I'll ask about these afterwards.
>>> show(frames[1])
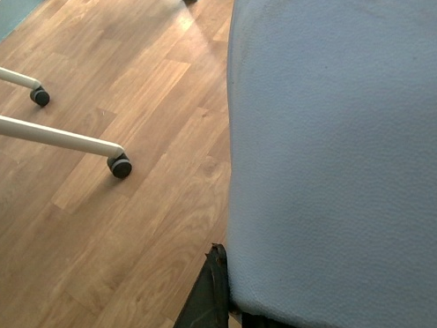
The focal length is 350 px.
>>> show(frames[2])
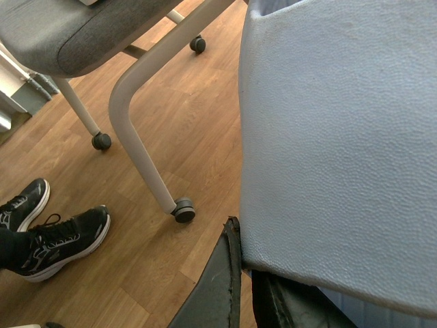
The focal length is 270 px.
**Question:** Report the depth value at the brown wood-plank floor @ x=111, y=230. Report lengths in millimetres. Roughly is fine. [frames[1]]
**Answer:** 768

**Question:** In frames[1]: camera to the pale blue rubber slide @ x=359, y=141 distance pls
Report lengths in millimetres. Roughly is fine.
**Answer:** 64

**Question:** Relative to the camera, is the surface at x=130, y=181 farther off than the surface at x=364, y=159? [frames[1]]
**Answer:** yes

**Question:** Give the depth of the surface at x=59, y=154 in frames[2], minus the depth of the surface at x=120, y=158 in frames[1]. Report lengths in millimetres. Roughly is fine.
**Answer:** 264

